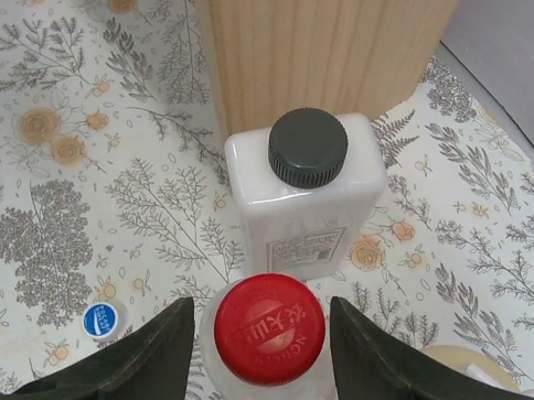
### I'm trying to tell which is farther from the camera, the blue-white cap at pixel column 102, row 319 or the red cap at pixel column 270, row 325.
blue-white cap

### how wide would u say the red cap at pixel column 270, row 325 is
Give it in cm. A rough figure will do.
3

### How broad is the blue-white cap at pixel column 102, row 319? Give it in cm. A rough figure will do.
3

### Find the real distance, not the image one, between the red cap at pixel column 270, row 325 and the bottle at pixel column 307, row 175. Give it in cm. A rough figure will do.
9

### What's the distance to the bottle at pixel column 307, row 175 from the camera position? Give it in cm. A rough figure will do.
19

